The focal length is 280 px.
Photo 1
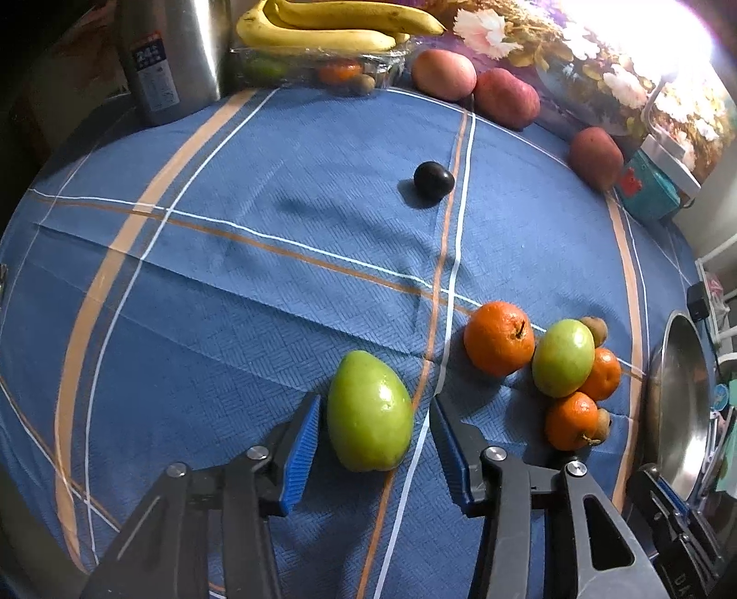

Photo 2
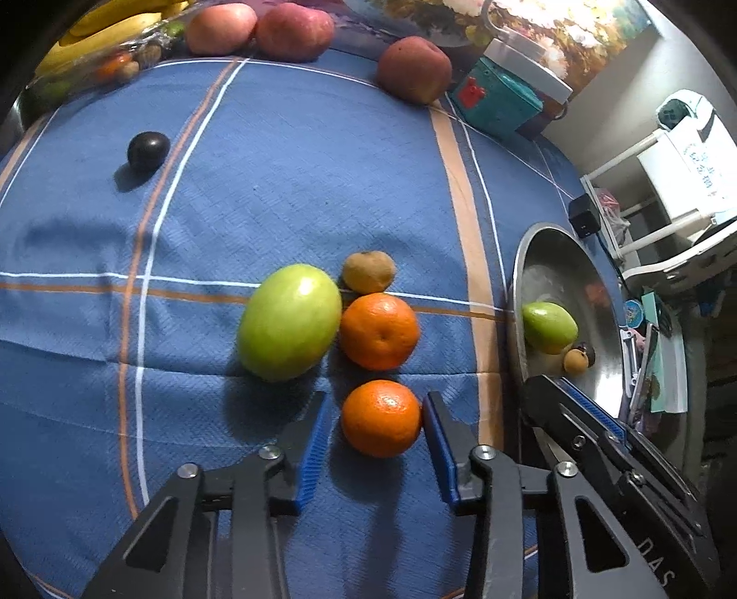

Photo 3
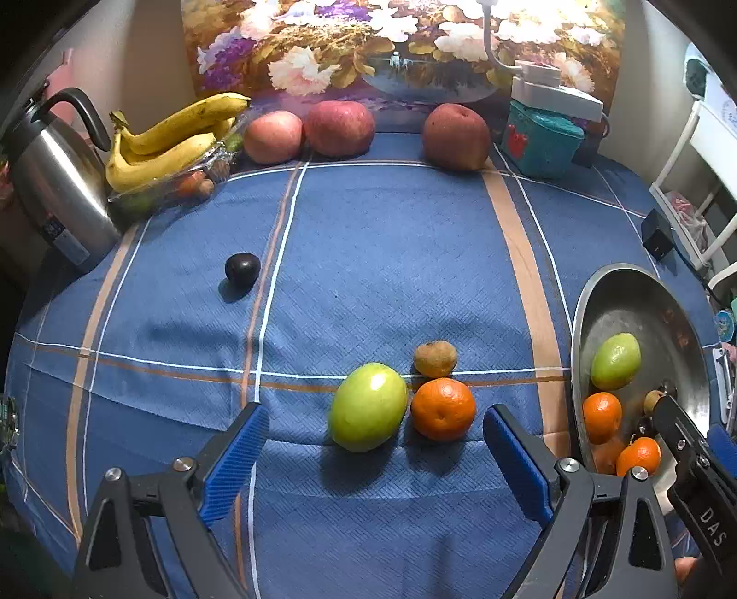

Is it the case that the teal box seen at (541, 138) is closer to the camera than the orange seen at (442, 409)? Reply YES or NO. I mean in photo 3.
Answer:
NO.
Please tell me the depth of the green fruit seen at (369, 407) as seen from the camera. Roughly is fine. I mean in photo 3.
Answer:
About 14 cm.
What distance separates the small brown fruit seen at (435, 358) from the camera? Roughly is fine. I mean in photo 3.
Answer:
About 16 cm.
